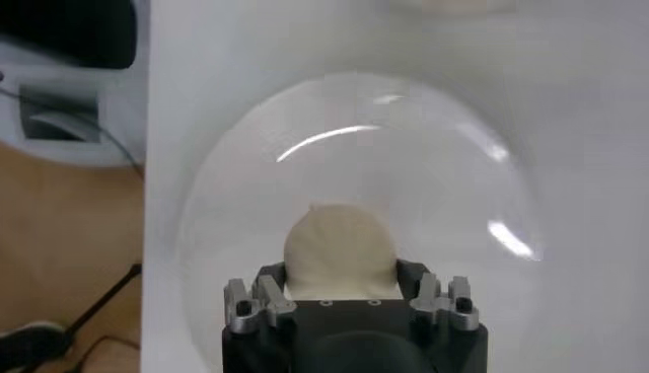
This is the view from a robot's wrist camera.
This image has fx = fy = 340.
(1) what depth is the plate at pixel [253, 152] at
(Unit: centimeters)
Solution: approx. 27.8 cm
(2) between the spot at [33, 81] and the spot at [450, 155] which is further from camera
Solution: the spot at [33, 81]
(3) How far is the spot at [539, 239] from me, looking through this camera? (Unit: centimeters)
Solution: approx. 31.2 cm
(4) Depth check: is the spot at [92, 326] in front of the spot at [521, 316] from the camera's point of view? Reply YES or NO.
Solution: NO
